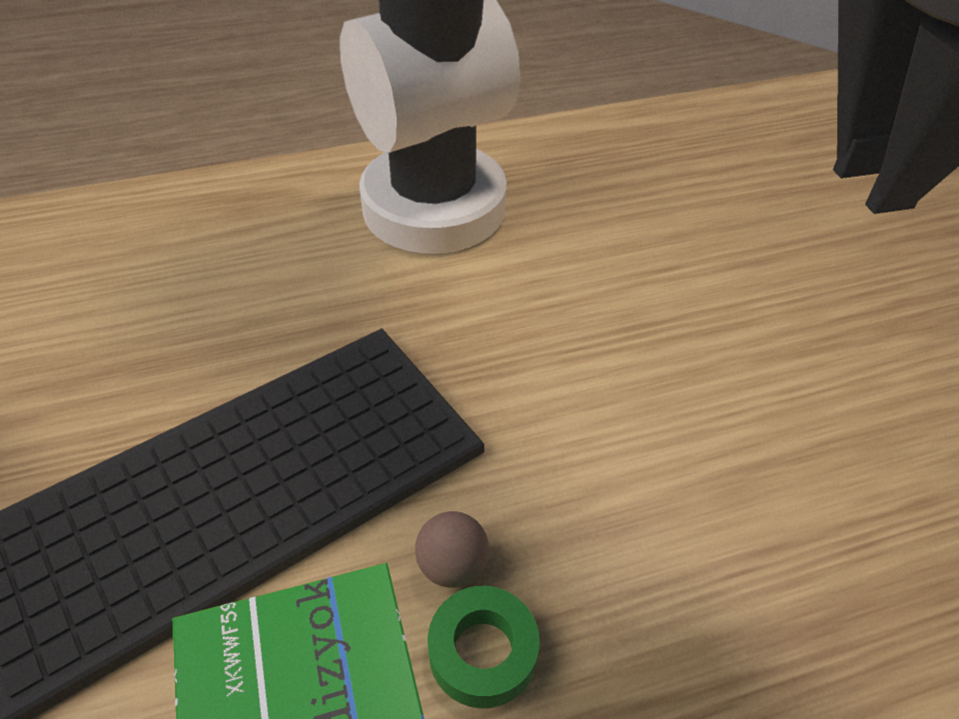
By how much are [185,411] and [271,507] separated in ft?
0.39

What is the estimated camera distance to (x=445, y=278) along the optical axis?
2.073 ft

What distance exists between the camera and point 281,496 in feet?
1.55

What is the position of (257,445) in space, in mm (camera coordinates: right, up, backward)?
(-144, -56, -500)

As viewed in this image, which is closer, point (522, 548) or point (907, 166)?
point (907, 166)

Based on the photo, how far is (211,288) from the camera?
0.62m

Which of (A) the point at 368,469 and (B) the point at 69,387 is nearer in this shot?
(A) the point at 368,469

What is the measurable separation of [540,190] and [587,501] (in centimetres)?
33.4

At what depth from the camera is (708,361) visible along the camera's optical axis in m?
0.57

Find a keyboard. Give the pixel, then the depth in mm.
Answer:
(211,513), 463 mm

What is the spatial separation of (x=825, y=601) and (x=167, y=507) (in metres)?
0.39

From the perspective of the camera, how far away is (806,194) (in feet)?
2.35

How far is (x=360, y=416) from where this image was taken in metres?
0.51

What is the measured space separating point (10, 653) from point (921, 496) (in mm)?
544

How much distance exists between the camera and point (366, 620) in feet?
0.78

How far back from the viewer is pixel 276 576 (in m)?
0.45

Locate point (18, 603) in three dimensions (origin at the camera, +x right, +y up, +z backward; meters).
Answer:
(-0.255, -0.135, -0.426)

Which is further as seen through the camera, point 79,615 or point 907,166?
point 79,615
